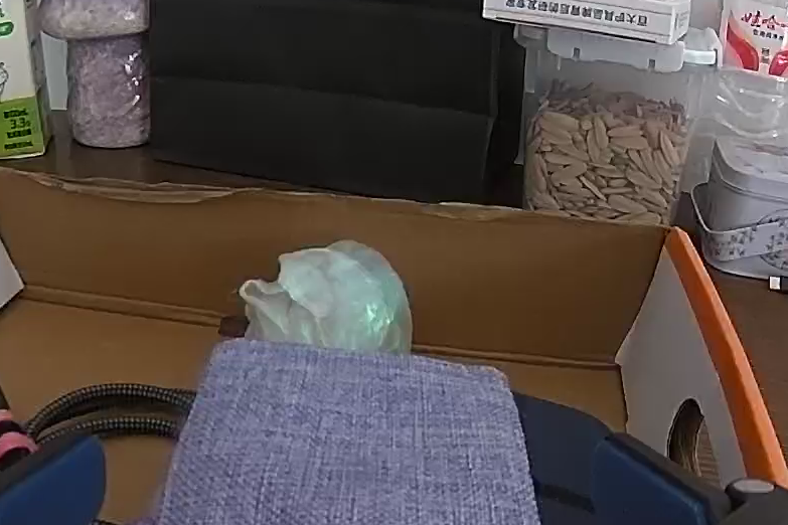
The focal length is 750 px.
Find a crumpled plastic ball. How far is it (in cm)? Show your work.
Pixel: (340, 301)
Edges: (237, 292), (407, 298)
Span in pixels = √((407 - 237)² + (298 - 292)²) = 170 px
Physical span ≈ 6.2 cm
Distance from the camera = focal length × physical span / span in pixels = 750 × 6.2 / 170 = 27.4 cm
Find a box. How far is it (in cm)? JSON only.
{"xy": [330, 220], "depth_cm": 30.5}
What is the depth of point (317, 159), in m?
0.50
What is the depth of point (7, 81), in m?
0.53
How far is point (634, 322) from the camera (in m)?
0.30
